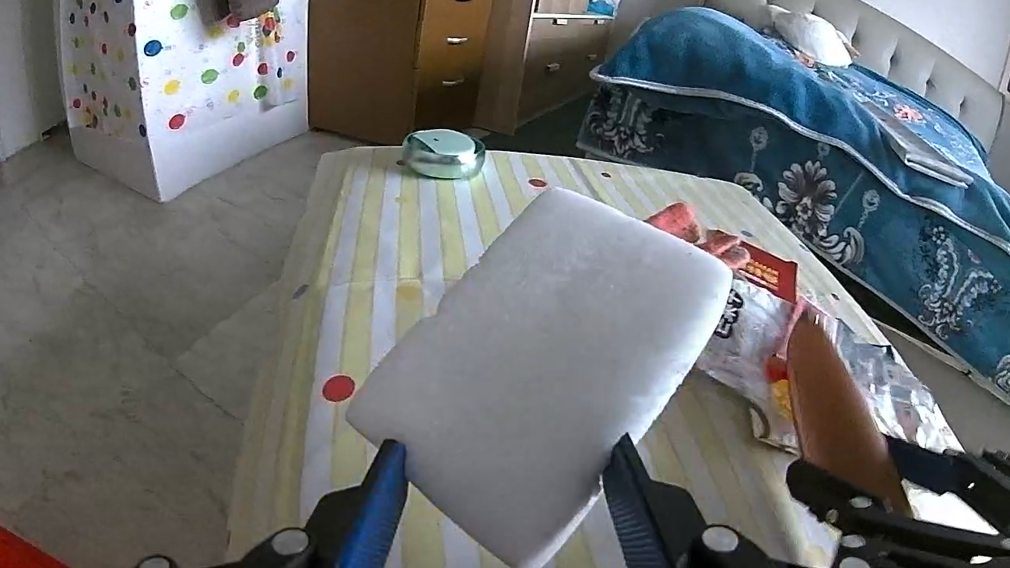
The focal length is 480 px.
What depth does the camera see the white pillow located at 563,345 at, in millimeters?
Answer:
113 millimeters
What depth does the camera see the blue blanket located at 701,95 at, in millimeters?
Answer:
479 millimeters
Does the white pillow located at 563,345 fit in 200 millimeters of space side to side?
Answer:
yep
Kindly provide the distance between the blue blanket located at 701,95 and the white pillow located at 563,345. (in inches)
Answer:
20.1 inches
